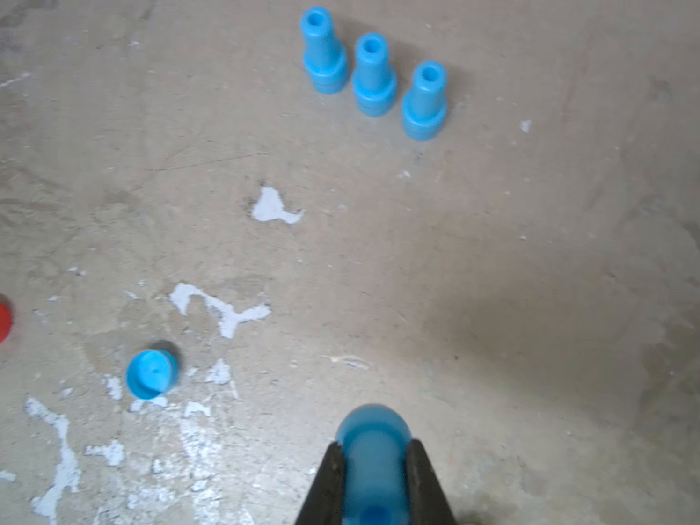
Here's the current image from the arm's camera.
Query: Which edge should a side-to-side scan start from, right or left, if the blue stamp is meant to come ahead of the loose blue cap located at (150, 374)?
Result: right
Query: Does moving the blue stamp a short way to the left in the image take it farther from the loose blue cap located at (150, 374)?
Result: no
Query: First claim: the loose blue cap located at (150, 374) is nearer the camera than the blue stamp. Second claim: the blue stamp is nearer the camera than the loose blue cap located at (150, 374). Which is true, the first claim or the second claim?
Result: the second claim
